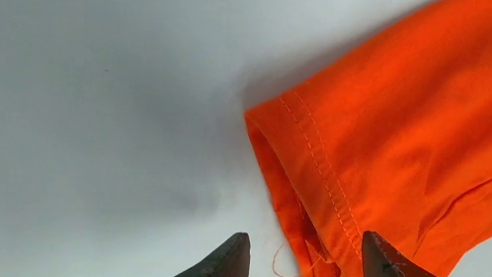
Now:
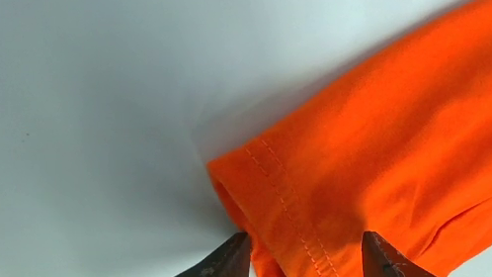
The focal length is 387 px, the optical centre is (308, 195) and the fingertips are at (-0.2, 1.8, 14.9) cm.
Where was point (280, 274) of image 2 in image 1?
[303, 227]
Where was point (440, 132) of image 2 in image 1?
[452, 100]
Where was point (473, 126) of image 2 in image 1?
[486, 99]
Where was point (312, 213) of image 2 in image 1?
[336, 163]
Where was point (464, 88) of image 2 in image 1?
[475, 61]
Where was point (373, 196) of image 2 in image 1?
[391, 155]
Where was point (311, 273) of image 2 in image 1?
[334, 222]
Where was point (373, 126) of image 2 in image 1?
[391, 89]
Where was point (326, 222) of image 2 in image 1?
[348, 173]
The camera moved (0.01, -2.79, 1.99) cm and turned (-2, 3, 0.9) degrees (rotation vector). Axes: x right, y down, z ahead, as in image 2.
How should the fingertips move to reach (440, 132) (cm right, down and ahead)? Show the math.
Match in image 1: (452, 100)
Lens distortion: small
Without the rotation = (452, 100) rotated by (2, -3, -0.9) degrees = (429, 85)
Parallax in y = 85 - 132 = -47 px
Pixels from centre = 85 - 195 = -110 px
Depth = (focal length * move down - pixels from centre * move ahead) / parallax = (387 * (-2.79) - (-110) * 1.99) / (-47) = (-1079.73 - (-218.9)) / (-47) = -860.83 / (-47) = 18.3 cm
Right of the camera = (x - centre x) * depth / focal length = (440 - 308) * 18.3 / 387 = 6.2 cm
Down from the camera = (y - centre y) * depth / focal length = (132 - 195) * 18.3 / 387 = -3.0 cm
Offset = (right, down, depth) - fingertips = (6.2, -3.0, 18.3) - (-0.2, 1.8, 14.9) = (6.4, -4.8, 3.4) cm
If I closed now, would that point be between the fingertips? no
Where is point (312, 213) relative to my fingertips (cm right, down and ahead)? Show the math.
Match in image 1: (336, 163)
Lens distortion: small
Without the rotation = (336, 163) rotated by (2, -3, -0.9) degrees = (315, 149)
Parallax in y = 149 - 213 = -64 px
Pixels from centre = 149 - 195 = -46 px
Depth = (focal length * move down - pixels from centre * move ahead) / parallax = (387 * (-2.79) - (-46) * 1.99) / (-64) = (-1079.73 - (-91.54)) / (-64) = -988.19 / (-64) = 15.4 cm
Right of the camera = (x - centre x) * depth / focal length = (312 - 308) * 15.4 / 387 = 0.2 cm
Down from the camera = (y - centre y) * depth / focal length = (213 - 195) * 15.4 / 387 = 0.7 cm
Offset = (right, down, depth) - fingertips = (0.2, 0.7, 15.4) - (-0.2, 1.8, 14.9) = (0.4, -1.1, 0.5) cm
If I closed now, would that point be between the fingertips? maybe
